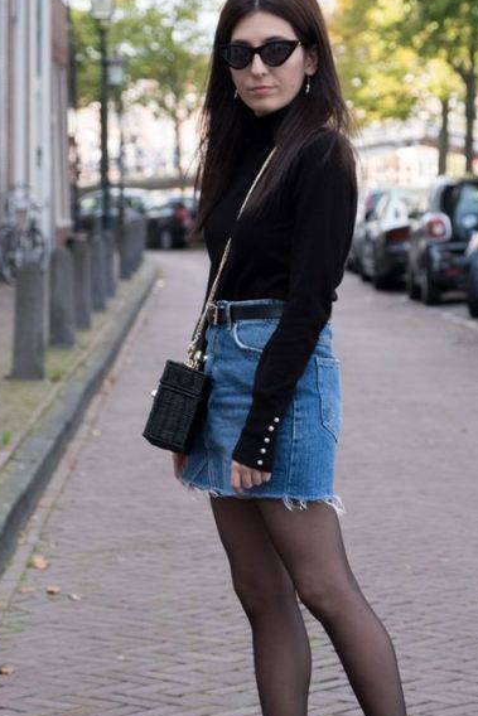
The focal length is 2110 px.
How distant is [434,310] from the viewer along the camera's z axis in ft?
82.3

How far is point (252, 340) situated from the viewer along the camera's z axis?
420cm

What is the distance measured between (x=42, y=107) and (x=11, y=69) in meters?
2.90

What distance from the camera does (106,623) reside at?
272 inches

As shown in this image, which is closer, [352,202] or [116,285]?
[352,202]

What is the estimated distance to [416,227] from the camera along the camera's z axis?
2629cm

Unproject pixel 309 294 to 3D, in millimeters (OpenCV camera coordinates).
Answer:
(137, -124, 4089)

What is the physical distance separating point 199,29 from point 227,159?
229 feet

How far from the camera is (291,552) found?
4.25 meters

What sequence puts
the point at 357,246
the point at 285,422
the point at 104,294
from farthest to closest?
the point at 357,246
the point at 104,294
the point at 285,422

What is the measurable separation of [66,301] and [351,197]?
1249 centimetres

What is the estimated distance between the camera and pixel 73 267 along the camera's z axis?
18.2 m

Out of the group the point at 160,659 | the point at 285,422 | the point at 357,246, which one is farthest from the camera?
the point at 357,246

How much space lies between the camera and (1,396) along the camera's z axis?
12.9 meters

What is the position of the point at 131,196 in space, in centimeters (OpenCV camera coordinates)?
(-303, -458, 5978)

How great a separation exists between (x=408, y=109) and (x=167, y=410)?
170 feet

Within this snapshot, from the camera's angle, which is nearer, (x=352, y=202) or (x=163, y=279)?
(x=352, y=202)

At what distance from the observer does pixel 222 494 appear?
428cm

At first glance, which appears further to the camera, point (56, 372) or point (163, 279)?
point (163, 279)

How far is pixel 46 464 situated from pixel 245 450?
20.6 ft

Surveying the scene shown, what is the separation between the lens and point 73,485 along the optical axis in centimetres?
1041

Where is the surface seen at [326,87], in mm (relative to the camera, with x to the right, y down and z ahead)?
(177, -551, 4304)

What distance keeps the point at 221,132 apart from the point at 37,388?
9.19 metres
